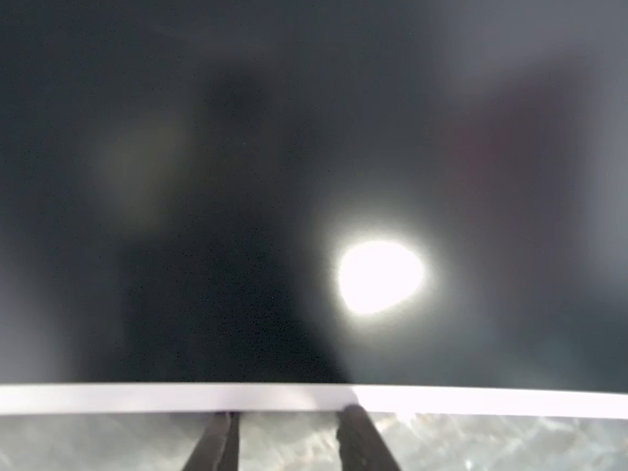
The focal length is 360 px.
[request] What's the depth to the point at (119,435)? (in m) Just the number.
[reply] 0.090
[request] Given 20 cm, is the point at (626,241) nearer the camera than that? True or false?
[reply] true
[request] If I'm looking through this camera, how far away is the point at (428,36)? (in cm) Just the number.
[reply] 7.2
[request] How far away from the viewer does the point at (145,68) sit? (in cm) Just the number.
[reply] 6.3
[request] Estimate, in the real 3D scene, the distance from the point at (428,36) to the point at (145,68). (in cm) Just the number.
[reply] 5.5
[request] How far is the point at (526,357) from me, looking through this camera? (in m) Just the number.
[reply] 0.105
